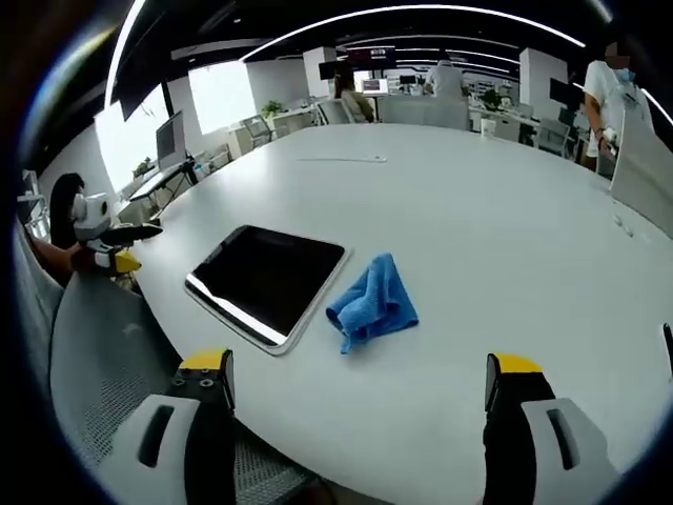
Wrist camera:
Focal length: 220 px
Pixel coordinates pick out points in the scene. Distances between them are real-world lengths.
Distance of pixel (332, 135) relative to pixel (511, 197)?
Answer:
Somewhere around 763 mm.
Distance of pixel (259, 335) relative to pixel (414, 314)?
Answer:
Somewhere around 158 mm.
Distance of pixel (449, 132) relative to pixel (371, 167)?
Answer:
Somewhere around 598 mm.
